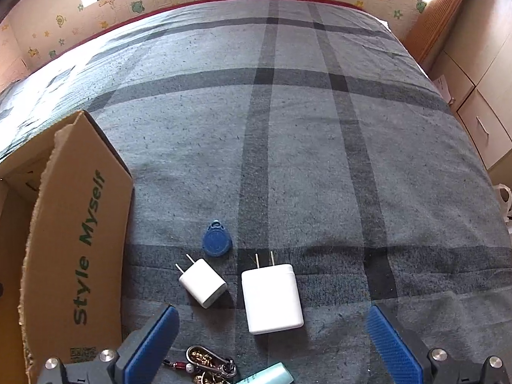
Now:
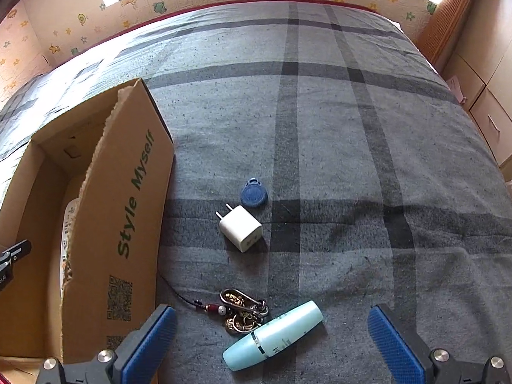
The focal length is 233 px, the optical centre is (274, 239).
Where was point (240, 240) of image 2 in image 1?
[200, 301]
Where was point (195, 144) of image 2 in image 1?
[154, 175]
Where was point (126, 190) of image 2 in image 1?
[75, 250]
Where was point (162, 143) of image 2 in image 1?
[115, 180]
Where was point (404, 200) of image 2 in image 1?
[389, 240]
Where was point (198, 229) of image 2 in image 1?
[159, 281]
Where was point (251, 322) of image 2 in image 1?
[221, 380]
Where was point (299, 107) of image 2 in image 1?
[271, 125]
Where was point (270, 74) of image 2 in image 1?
[241, 84]
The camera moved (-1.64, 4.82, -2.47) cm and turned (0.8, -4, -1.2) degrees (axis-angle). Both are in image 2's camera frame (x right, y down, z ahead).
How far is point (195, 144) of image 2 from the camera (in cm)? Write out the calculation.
In image 1: (154, 175)
Lens distortion: too large to triangulate
Depth ≈ 26.0 cm
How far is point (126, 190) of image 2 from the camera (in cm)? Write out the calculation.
In image 1: (75, 250)
Lens distortion: too large to triangulate
Depth ≈ 15.8 cm
